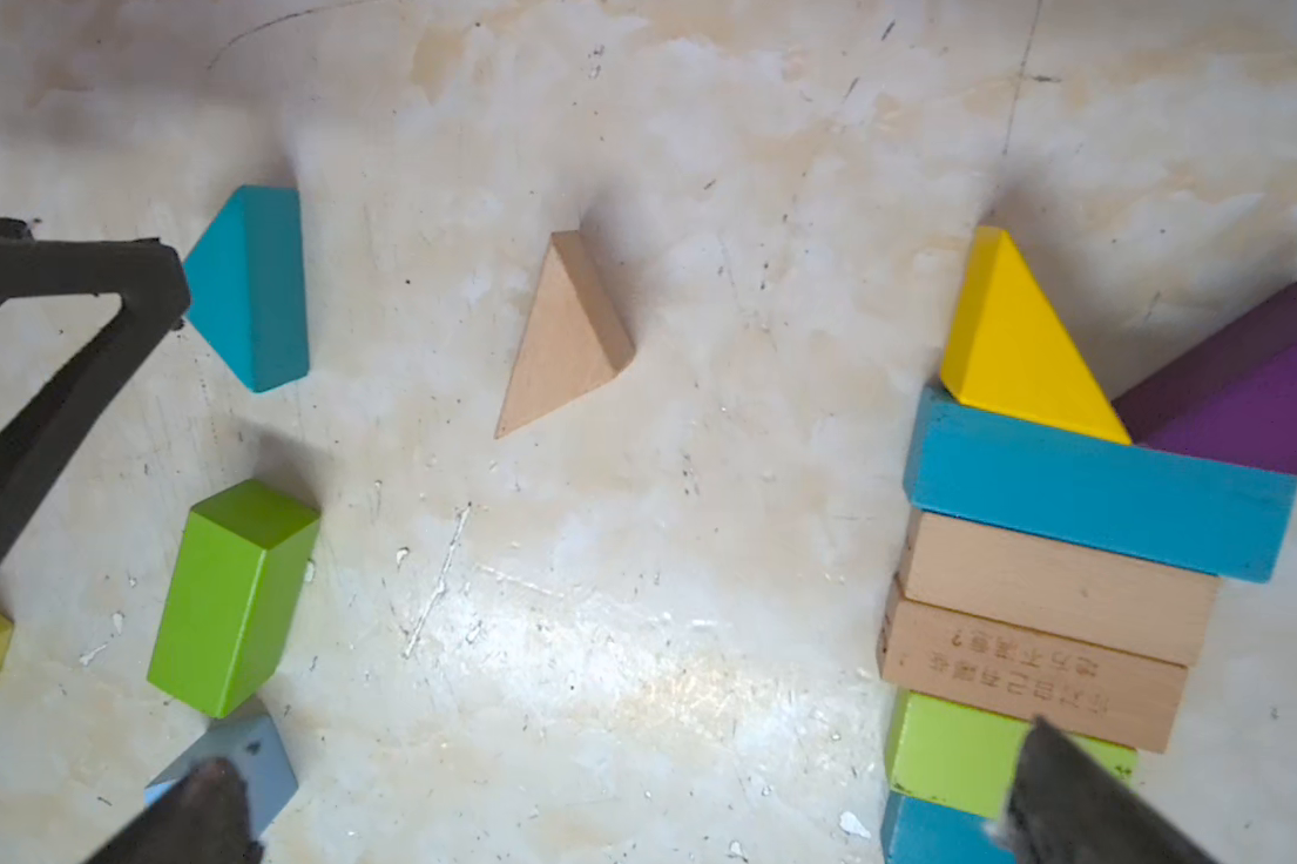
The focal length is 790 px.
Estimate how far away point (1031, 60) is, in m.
0.212
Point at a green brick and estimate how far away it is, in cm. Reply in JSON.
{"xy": [249, 534], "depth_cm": 24.6}
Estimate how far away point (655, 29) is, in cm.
22.9
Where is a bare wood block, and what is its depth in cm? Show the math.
Position in the image: (1125, 602)
Endpoints: (1047, 630), (1067, 544)
Size in the image = √((1067 - 1047)² + (630 - 544)²) = 88 px
Physical size ≈ 2.3 cm
Depth = focal length · physical size / size in the image = 790 · 2.3 / 88 = 20.6 cm
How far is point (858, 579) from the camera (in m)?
0.239
